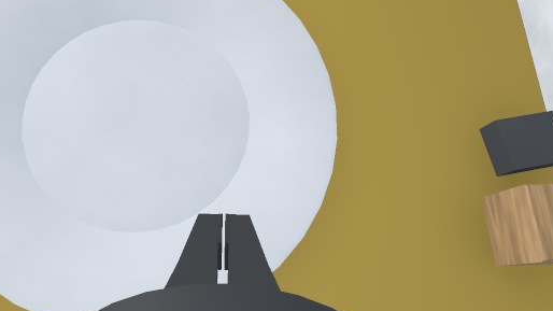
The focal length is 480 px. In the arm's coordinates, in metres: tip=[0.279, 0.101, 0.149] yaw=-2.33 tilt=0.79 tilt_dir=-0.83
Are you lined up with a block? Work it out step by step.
Block: at (528, 224)
Going straight down, the gripper lands at: (208, 251)
Gap right in the picture: about 0.167 m
Gap up in the picture: about 0.016 m
Picture right, in the arm's axes = (cos(yaw), sin(yaw)) = (cos(-2.33), sin(-2.33)) = (-0.688, -0.725)
Picture up, in the arm's axes = (-sin(yaw), cos(yaw)) = (0.725, -0.688)
Move = gap right * picture right + gap up * picture up = 0.167 * (-0.688, -0.725) + 0.016 * (0.725, -0.688) = (-0.103, -0.132) m
Target = tip + move = (0.279, 0.101) + (-0.103, -0.132) = (0.176, -0.031) m
Length of the move = sqrt((-0.103)^2 + (-0.132)^2) = 0.167 m
Lined up (within 0.02 m)? 0.167 >= 0.02, so no
